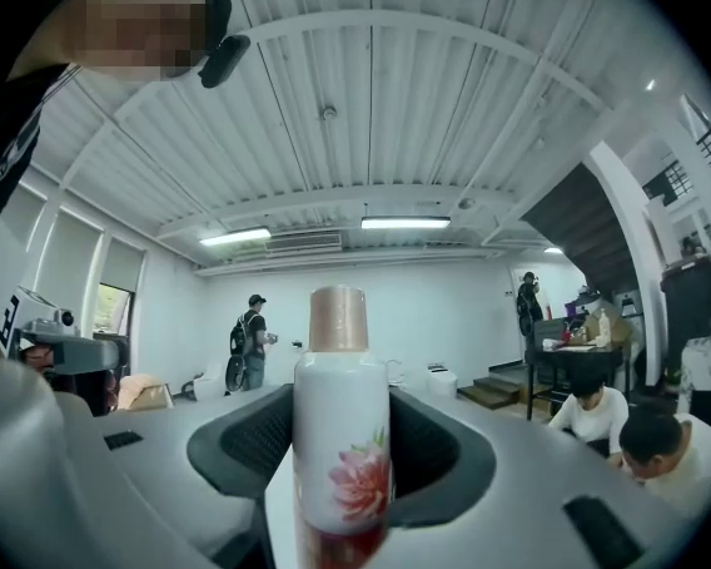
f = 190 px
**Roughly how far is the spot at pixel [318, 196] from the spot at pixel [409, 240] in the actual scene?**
roughly 205.0 cm

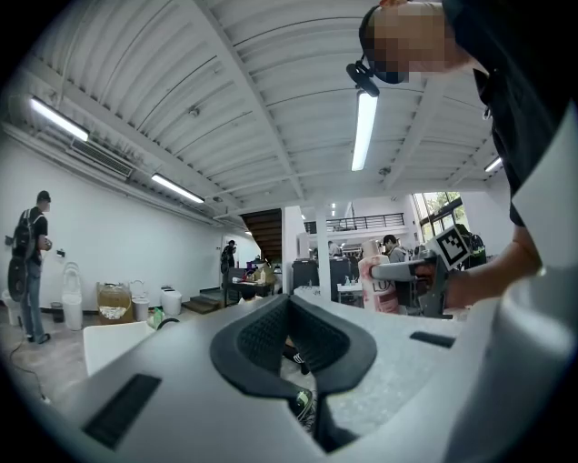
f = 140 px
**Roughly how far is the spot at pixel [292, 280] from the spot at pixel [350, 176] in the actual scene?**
roughly 277.3 cm

